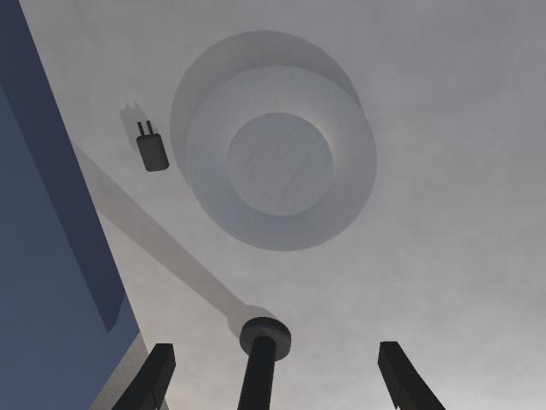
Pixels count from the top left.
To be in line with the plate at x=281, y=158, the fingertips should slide 0.8 centimetres to the right.
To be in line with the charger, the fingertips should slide 16.0 centimetres to the left.
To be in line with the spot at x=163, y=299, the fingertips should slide 19.5 centimetres to the left.
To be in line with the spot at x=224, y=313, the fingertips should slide 8.6 centimetres to the left.
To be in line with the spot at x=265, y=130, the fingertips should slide 1.1 centimetres to the left.
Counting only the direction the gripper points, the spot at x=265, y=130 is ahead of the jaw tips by 27.2 centimetres.
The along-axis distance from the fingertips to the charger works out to 28.1 centimetres.
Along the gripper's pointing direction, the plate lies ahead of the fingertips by 27.3 centimetres.
